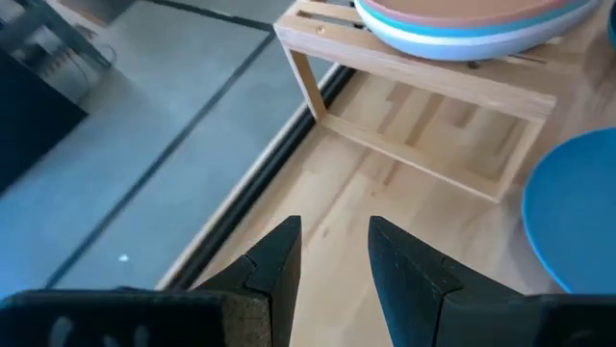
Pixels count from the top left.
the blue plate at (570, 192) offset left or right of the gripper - right: 10 inches
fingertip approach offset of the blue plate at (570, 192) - 7 inches
